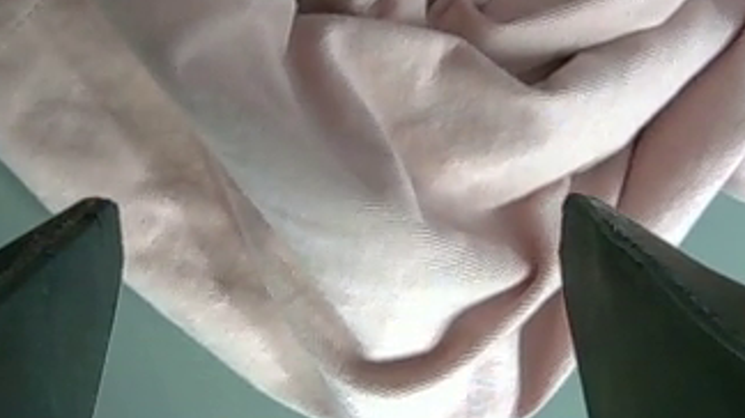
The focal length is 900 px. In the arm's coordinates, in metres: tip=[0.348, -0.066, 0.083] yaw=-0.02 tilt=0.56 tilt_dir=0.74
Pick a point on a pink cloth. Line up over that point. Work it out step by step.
Pink cloth: pixel (270, 35)
Where the gripper would land: (320, 198)
Gap right in the picture ≈ -0.006 m
Gap up in the picture ≈ 0.029 m
Picture right, in the arm's axes = (cos(yaw), sin(yaw)) = (cos(-0.02), sin(-0.02)) = (1.000, -0.020)
Picture up, in the arm's axes = (-sin(yaw), cos(yaw)) = (0.020, 1.000)
Move = gap right × picture right + gap up × picture up = -0.006 × (1.000, -0.020) + 0.029 × (0.020, 1.000) = (-0.005, 0.029) m
Goal = tip + move = (0.348, -0.066) + (-0.005, 0.029) = (0.343, -0.037) m
Length of the move = √((-0.005)² + 0.029²) = 0.029 m
Lined up before the move (within 0.02 m)? 0.029 ≥ 0.02, so no
